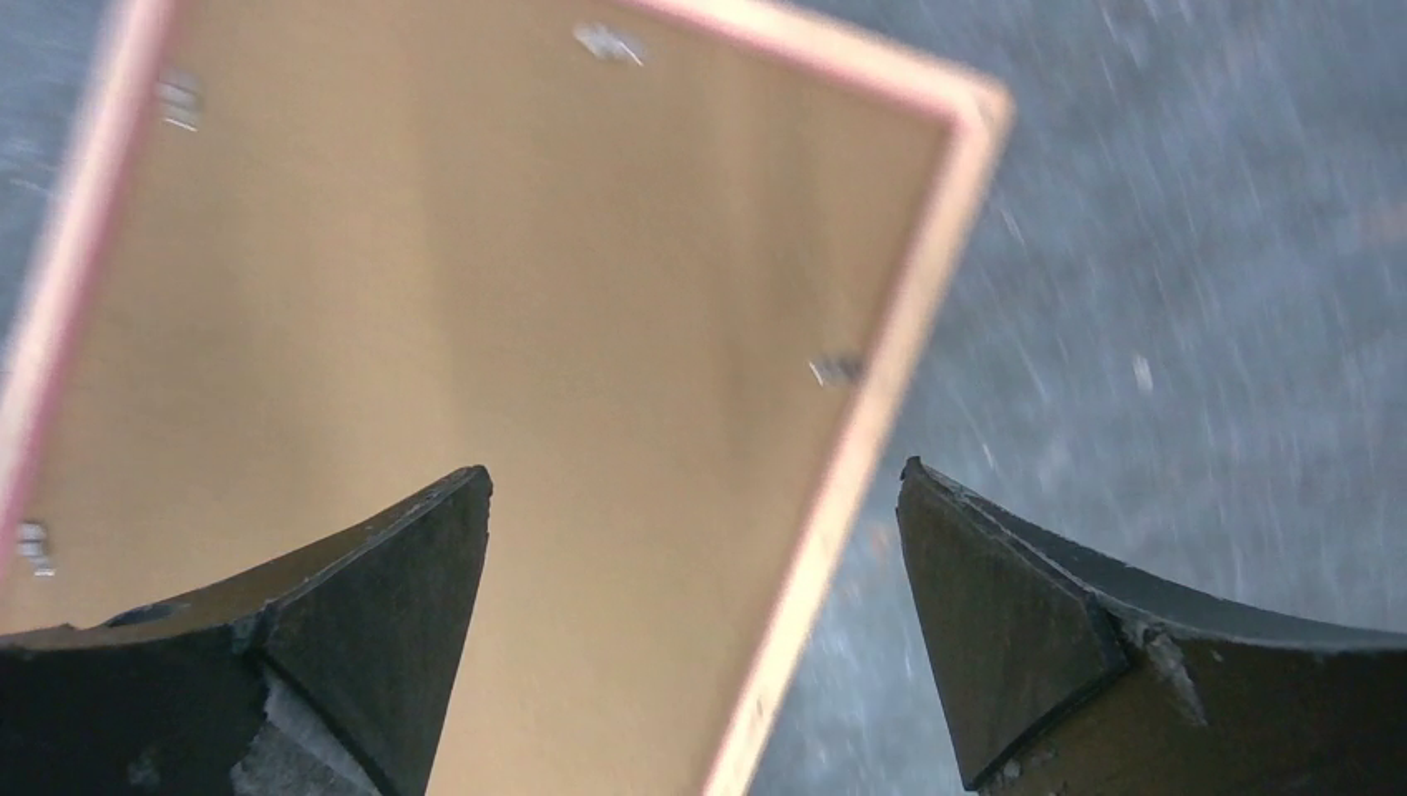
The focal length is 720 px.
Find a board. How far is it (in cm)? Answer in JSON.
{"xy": [510, 236], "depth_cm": 29.3}
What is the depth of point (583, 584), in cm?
30.0
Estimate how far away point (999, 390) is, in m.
0.292
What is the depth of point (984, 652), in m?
0.104
